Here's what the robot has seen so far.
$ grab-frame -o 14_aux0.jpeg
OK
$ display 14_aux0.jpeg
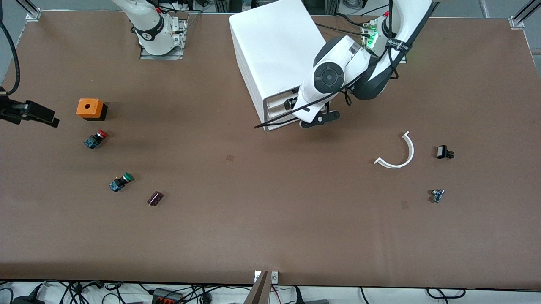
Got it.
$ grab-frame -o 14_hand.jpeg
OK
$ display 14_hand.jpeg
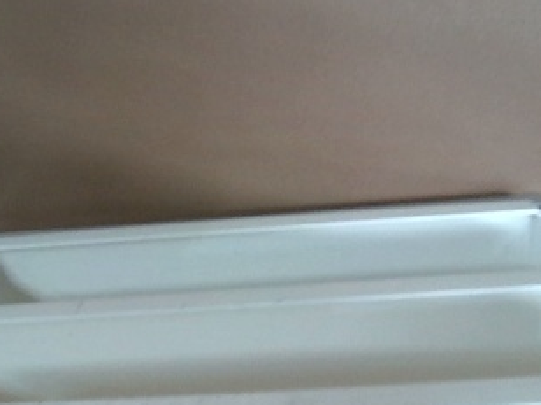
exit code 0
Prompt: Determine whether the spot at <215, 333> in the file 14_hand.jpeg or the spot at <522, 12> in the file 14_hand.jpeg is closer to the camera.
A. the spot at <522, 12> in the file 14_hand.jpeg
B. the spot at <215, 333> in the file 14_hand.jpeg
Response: B.

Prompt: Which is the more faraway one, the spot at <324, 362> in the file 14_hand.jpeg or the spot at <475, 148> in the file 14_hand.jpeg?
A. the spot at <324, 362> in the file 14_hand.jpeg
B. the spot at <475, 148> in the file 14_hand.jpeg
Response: B.

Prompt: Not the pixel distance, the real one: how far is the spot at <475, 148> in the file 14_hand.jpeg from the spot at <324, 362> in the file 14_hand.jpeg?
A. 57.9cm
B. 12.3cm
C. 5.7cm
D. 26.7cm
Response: B.

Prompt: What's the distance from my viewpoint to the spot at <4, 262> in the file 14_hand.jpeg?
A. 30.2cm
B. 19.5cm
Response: A.

